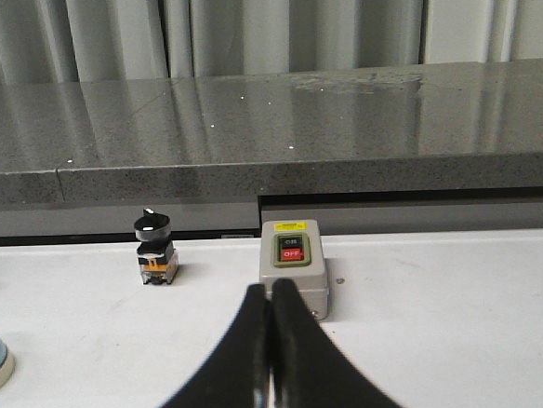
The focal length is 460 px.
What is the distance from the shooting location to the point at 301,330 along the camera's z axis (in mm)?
88

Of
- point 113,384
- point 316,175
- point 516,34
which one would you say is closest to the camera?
point 113,384

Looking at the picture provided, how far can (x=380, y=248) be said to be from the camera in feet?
1.674

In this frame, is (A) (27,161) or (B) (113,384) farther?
(A) (27,161)

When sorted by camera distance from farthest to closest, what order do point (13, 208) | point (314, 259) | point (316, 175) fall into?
1. point (13, 208)
2. point (316, 175)
3. point (314, 259)

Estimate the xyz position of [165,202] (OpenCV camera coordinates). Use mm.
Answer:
(-125, -2, 535)

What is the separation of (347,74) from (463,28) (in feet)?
0.928

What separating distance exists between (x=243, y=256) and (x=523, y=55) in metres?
0.894

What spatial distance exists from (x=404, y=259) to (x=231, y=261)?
0.185 meters

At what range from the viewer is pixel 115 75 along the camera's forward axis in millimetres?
1123

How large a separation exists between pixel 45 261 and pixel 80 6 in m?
0.741

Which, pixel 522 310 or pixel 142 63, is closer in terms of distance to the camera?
pixel 522 310

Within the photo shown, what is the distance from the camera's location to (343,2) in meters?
1.040

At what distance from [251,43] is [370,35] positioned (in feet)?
0.923

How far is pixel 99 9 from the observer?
1.052 meters

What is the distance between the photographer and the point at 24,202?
528 mm

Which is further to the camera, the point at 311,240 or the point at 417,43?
the point at 417,43

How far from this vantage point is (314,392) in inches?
2.71

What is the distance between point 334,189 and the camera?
1.665ft

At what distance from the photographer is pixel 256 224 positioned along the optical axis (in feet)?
1.805

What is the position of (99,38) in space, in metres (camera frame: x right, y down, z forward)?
(-0.407, -0.390, 1.074)

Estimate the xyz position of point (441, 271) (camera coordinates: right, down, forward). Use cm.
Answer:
(17.0, 6.7, 46.5)

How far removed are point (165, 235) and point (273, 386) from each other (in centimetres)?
37.1
